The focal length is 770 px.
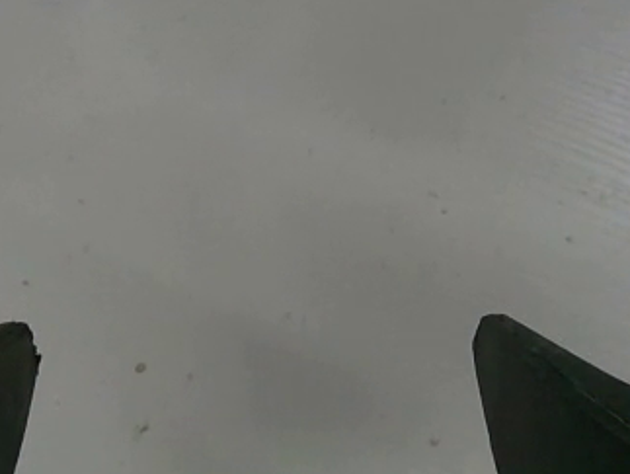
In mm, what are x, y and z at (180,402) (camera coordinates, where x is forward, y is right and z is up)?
(328, -58, -71)

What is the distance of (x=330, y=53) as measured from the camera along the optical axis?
304 mm

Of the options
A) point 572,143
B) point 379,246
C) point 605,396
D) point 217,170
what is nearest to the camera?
point 605,396

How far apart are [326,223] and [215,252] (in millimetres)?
50

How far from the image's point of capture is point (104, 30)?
1.100 feet

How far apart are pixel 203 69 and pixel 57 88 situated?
0.074 m

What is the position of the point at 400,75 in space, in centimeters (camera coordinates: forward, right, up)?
(29.6, 3.2, 6.2)

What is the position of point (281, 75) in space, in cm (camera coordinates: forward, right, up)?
(31.0, -1.4, 6.5)

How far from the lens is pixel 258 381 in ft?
1.039

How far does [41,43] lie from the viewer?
0.346 m

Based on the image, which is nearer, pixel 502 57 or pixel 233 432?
pixel 502 57

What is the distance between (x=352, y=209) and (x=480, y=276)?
0.181ft

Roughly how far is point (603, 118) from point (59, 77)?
0.229m

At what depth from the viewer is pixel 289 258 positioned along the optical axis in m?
0.311

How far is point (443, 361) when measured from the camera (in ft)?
0.961

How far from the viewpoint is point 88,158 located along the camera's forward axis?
340 millimetres

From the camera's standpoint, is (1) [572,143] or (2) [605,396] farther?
(1) [572,143]

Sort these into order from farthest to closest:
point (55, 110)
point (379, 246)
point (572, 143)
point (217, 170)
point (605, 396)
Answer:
point (55, 110), point (217, 170), point (379, 246), point (572, 143), point (605, 396)

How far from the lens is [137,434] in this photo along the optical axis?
335 mm

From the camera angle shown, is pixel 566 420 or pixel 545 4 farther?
pixel 545 4

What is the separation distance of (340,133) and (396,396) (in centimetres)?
10.4

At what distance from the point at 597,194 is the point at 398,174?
7.1 centimetres

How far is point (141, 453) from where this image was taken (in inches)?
13.18
